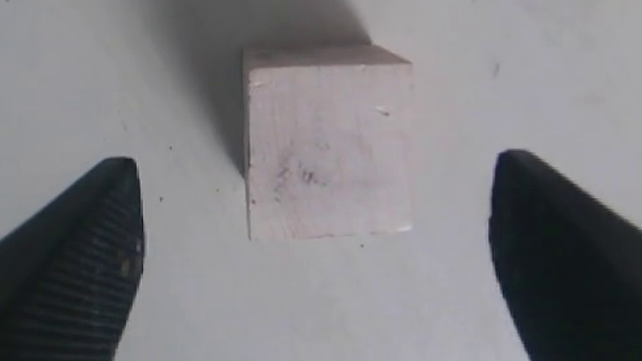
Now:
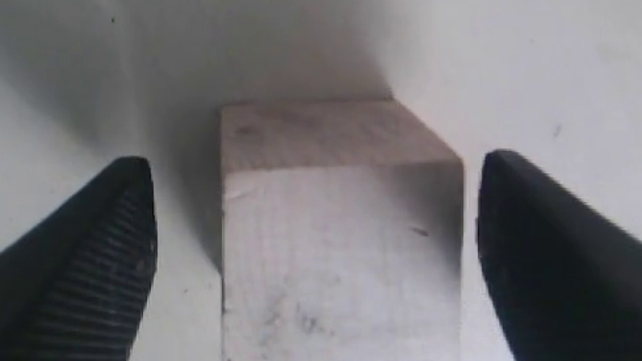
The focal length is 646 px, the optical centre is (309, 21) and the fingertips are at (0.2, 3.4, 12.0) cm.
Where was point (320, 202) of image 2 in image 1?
[315, 90]
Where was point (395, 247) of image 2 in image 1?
[367, 124]
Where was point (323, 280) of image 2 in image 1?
[317, 145]
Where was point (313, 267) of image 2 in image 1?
[310, 136]
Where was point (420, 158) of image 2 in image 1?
[384, 63]
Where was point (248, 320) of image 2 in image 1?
[266, 173]
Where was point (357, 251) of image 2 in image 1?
[340, 126]
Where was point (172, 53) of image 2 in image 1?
[207, 6]
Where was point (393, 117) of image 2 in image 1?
[369, 51]
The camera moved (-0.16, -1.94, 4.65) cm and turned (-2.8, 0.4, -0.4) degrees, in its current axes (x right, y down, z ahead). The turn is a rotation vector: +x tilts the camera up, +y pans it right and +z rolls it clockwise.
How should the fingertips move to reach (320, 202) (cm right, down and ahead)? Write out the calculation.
Match in image 1: (315, 90)
Lens distortion: small
Corrected for the turn = (315, 90) rotated by (2.8, -0.4, 0.4) degrees = (310, 58)
Shift in y = 58 - 202 = -144 px
Pixels from centre = 58 - 21 = 37 px
Depth = (focal length · move down - pixels from centre · move ahead) / shift = (646 · (-1.94) - 37 · 4.65) / (-144) = (-1253.24 - 172.05) / (-144) = -1425.29 / (-144) = 9.9 cm
Right of the camera = (x - centre x) · depth / focal length = (320 - 309) · 9.9 / 646 = 0.2 cm
Down from the camera = (y - centre y) · depth / focal length = (202 - 21) · 9.9 / 646 = 2.8 cm
Offset = (right, down, depth) - fingertips = (0.2, 2.8, 9.9) - (0.2, 3.4, 12.0) = (0.0, -0.6, -2.1) cm
Between the fingers? maybe
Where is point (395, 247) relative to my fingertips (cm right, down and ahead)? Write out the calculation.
Match in image 1: (367, 124)
Lens distortion: small
Corrected for the turn = (367, 124) rotated by (2.8, -0.4, 0.4) degrees = (361, 92)
Shift in y = 92 - 247 = -155 px
Pixels from centre = 92 - 21 = 71 px
Depth = (focal length · move down - pixels from centre · move ahead) / shift = (646 · (-1.94) - 71 · 4.65) / (-155) = (-1253.24 - 330.15) / (-155) = -1583.39 / (-155) = 10.2 cm
Right of the camera = (x - centre x) · depth / focal length = (395 - 309) · 10.2 / 646 = 1.4 cm
Down from the camera = (y - centre y) · depth / focal length = (247 - 21) · 10.2 / 646 = 3.6 cm
Offset = (right, down, depth) - fingertips = (1.4, 3.6, 10.2) - (0.2, 3.4, 12.0) = (1.2, 0.2, -1.8) cm
Between the fingers? yes
